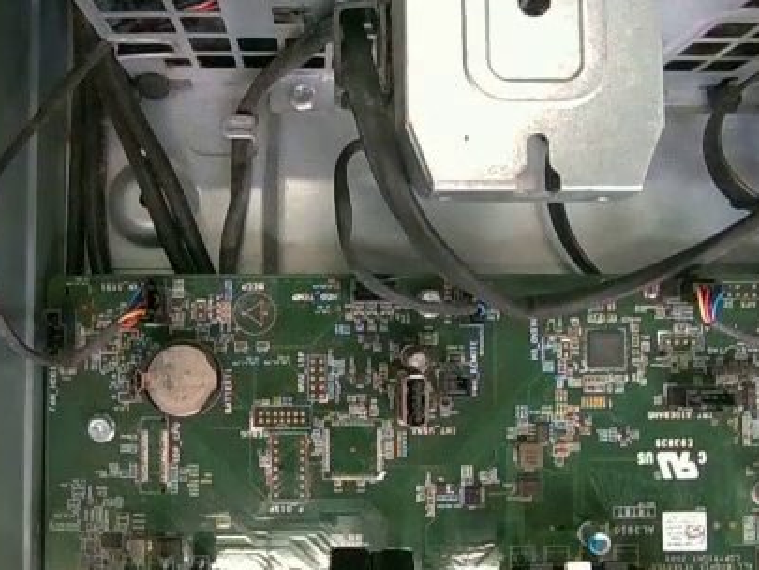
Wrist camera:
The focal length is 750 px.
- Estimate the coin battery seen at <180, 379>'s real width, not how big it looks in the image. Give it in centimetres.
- Roughly 2.1 centimetres.
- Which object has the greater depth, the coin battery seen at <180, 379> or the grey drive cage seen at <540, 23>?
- The coin battery.
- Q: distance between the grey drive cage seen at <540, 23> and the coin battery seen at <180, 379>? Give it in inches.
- Roughly 5.1 inches.
